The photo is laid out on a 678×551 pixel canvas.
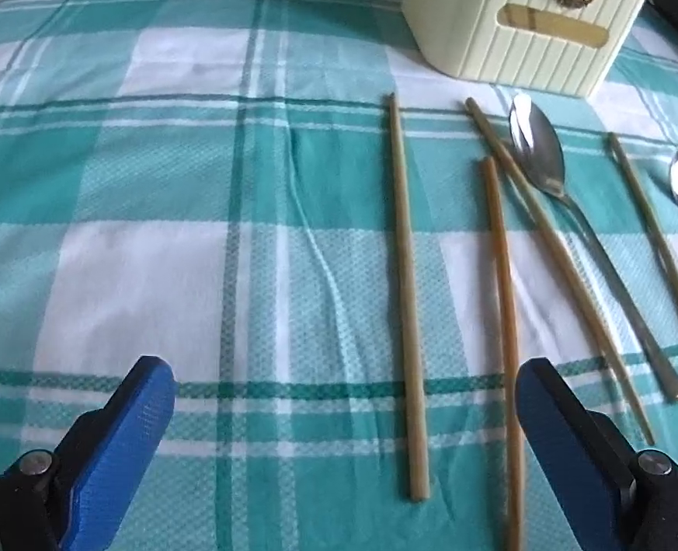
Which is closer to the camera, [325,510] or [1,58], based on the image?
[325,510]

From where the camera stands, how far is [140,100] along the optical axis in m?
0.26

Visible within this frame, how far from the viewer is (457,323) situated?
20.4cm

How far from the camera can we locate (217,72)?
278 millimetres

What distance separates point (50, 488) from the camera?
66 millimetres

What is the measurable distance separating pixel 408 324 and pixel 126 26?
11.70 inches

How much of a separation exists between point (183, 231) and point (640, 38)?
0.58 m

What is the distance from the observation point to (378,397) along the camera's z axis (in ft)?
0.59

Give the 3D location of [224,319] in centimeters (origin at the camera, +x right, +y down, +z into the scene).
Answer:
(-4.6, 1.8, 18.9)

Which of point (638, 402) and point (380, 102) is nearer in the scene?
point (638, 402)

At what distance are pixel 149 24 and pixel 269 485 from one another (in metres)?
0.32

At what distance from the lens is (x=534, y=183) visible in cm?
26.3

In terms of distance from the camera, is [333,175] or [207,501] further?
[333,175]

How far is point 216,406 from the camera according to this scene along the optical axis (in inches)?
6.65

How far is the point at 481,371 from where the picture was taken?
19.3 cm

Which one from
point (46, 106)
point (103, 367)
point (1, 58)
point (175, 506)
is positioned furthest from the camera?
point (1, 58)

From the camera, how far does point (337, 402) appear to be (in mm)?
177

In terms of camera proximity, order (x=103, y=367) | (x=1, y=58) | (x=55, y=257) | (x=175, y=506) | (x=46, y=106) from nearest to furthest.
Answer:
(x=175, y=506)
(x=103, y=367)
(x=55, y=257)
(x=46, y=106)
(x=1, y=58)

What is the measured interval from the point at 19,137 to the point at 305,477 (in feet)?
0.78

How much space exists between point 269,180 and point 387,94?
0.11 metres

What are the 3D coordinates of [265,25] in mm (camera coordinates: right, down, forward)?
(-55, -184, 319)

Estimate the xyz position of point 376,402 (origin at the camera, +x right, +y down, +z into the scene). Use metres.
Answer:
(0.014, 0.049, 0.180)

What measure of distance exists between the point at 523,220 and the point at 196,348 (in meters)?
0.18
